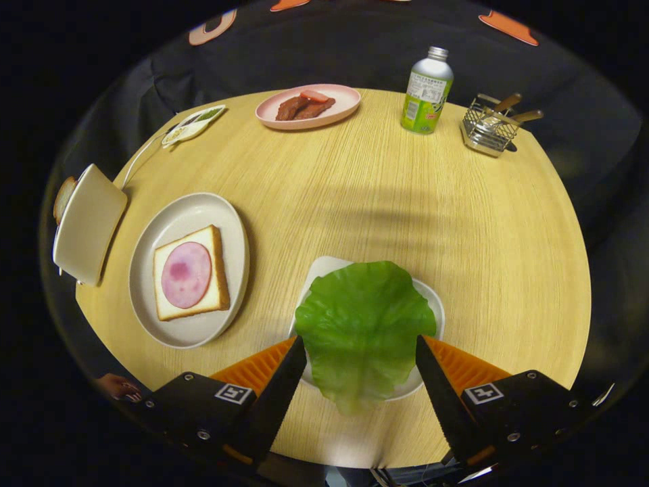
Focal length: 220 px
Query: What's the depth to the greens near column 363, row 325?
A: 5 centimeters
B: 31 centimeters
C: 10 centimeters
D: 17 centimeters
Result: D
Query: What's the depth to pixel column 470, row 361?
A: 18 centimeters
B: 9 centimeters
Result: B
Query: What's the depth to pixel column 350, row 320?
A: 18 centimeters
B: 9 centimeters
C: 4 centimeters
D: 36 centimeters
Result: A
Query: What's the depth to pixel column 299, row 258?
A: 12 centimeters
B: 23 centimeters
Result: B
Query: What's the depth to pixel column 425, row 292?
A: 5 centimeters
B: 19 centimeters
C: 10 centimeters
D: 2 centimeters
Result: B
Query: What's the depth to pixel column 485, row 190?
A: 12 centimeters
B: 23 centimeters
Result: B
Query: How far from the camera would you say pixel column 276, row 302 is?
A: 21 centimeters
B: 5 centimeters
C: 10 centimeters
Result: A
